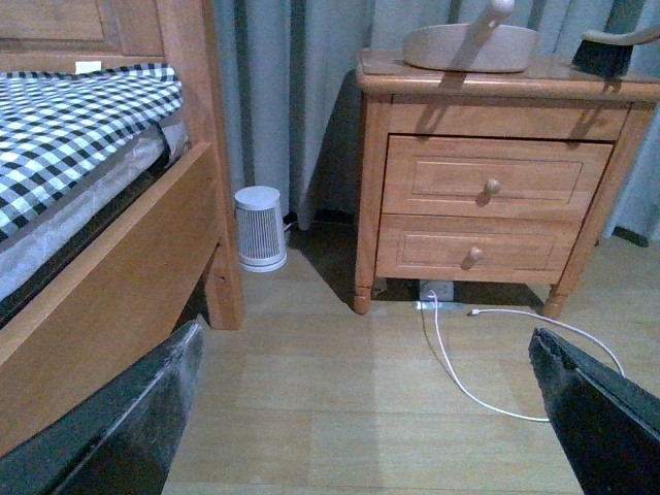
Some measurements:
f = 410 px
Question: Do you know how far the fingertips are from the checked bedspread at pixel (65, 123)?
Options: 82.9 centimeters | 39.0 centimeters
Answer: 39.0 centimeters

